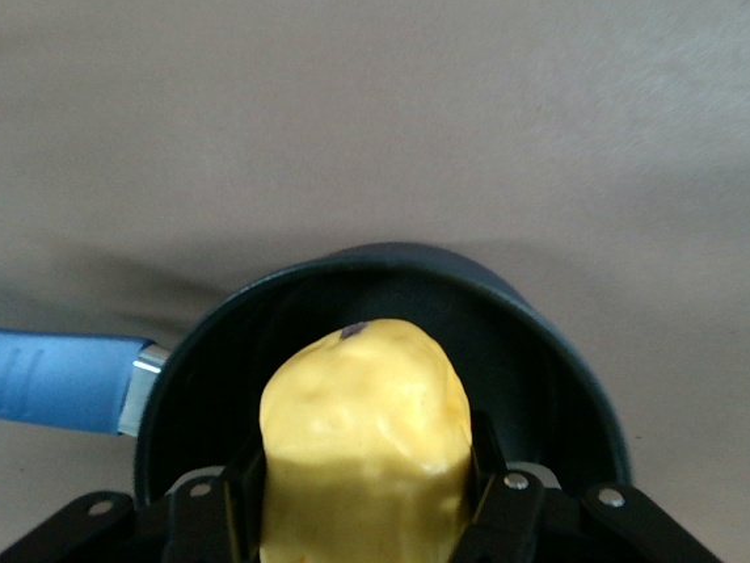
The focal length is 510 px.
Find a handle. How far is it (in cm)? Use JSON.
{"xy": [57, 379], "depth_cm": 17.7}
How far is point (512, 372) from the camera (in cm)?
23.7
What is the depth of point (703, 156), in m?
0.22
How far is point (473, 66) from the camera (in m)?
0.23
